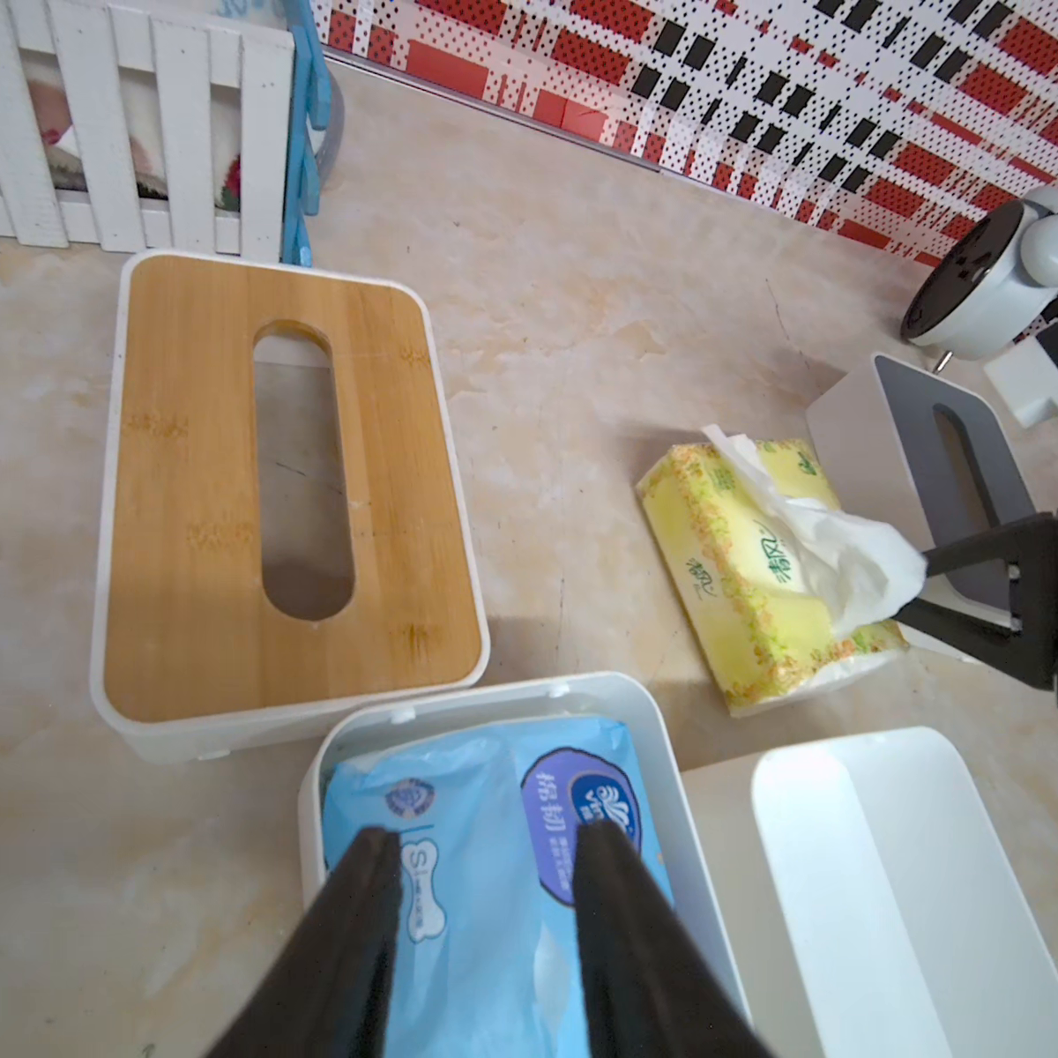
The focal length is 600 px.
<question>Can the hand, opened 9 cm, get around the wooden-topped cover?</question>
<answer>no</answer>
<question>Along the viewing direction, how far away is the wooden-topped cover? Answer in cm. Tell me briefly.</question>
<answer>About 17.7 cm.</answer>
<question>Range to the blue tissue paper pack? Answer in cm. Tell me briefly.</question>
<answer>About 18.2 cm from the camera.</answer>
